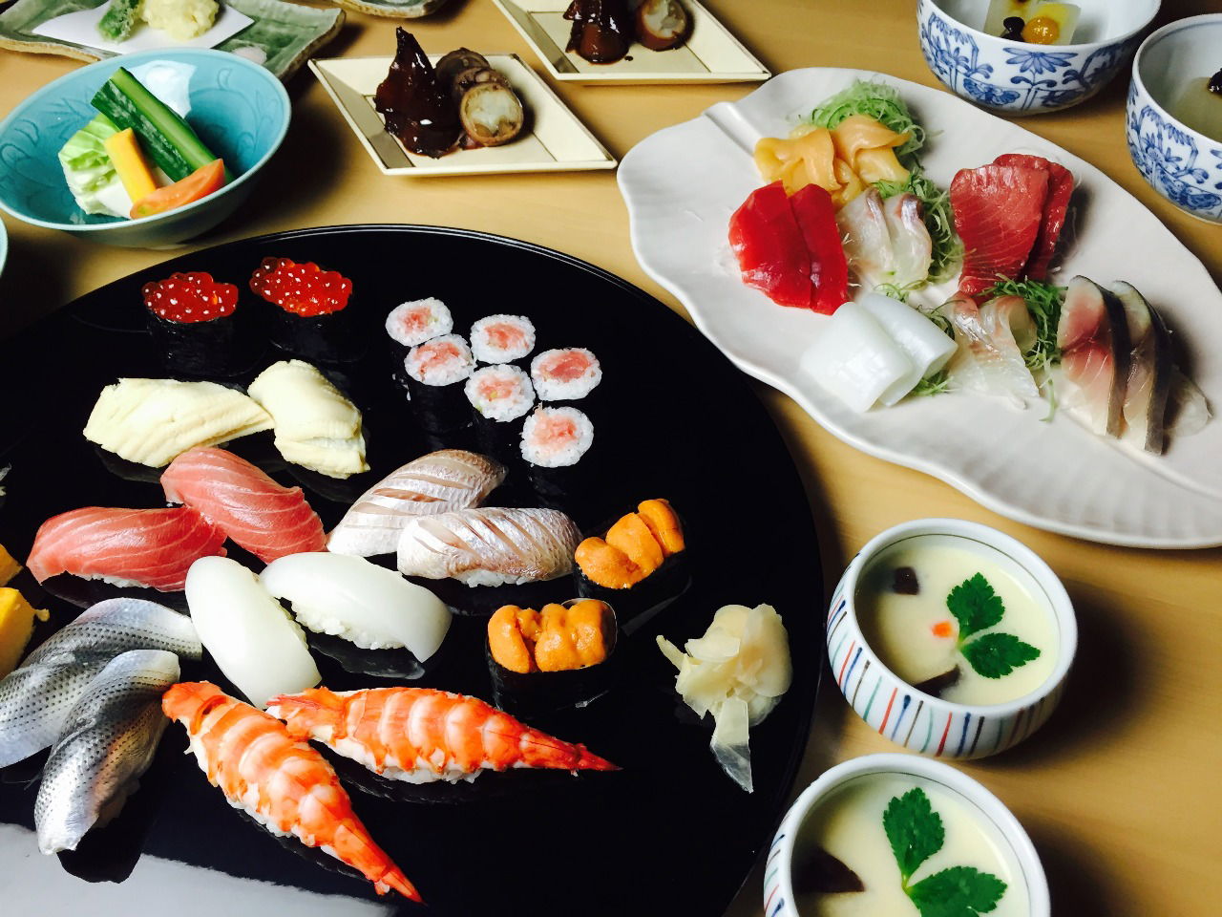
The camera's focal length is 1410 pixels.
Question: Estimate depth: the silver-skinned fish nigiri at pixel (103, 747). Answer in centimeters. Tell me briefly.
Answer: Close to 47.2 cm.

Question: Tell me whether the white ceramic dish at pixel (515, 157) is closer to the camera than pixel (1189, 478). (yes/no)
Answer: No.

Question: Tell me the distance between the camera and pixel (874, 205). Answer in centimeters. Tell me briefly.
Answer: That's 63.8 cm.

Question: Distance from camera to pixel (503, 137) minus distance to pixel (1210, 624): what is it? Answer in centimeters. Tell me briefly.
Answer: by 18.6 cm

Question: Checking: how far is the white ceramic dish at pixel (515, 157) from the silver-skinned fish nigiri at pixel (103, 747)? Answer in centimeters. Tell me briefly.
Answer: About 36.4 cm.

